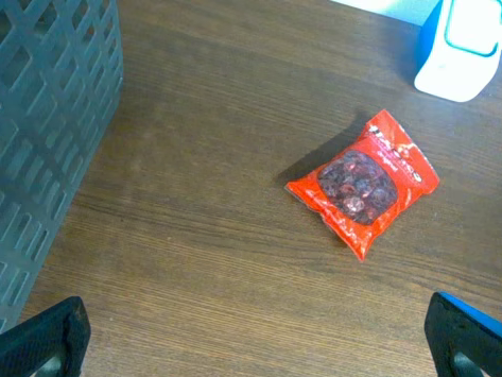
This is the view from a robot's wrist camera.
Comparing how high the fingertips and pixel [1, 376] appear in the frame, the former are higher.
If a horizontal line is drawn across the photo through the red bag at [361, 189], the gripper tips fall below it.
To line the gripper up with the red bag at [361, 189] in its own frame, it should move 112 millimeters to the right and 93 millimeters down.
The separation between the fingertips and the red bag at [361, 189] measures 310 millimeters.
